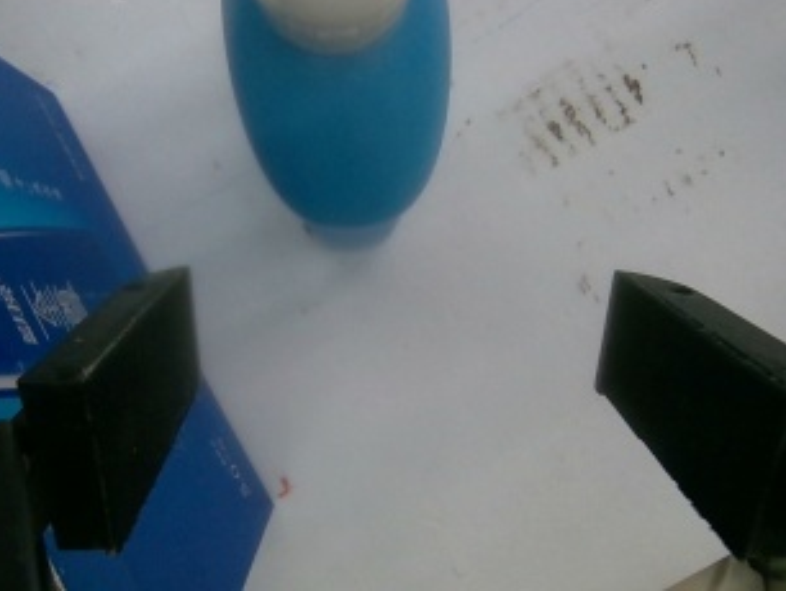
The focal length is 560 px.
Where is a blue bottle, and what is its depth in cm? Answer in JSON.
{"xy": [337, 68], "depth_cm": 11.0}
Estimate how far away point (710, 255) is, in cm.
28.5
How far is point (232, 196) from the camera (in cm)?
28.8
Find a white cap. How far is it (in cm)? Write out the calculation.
Position in the image: (330, 11)
Edges: (268, 14), (399, 14)
Span in pixels = 399 - 268 = 131 px
Physical span: about 2.4 cm
Distance = focal length * physical span / span in pixels = 560 * 2.4 / 131 = 10.3 cm
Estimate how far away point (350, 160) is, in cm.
12.4
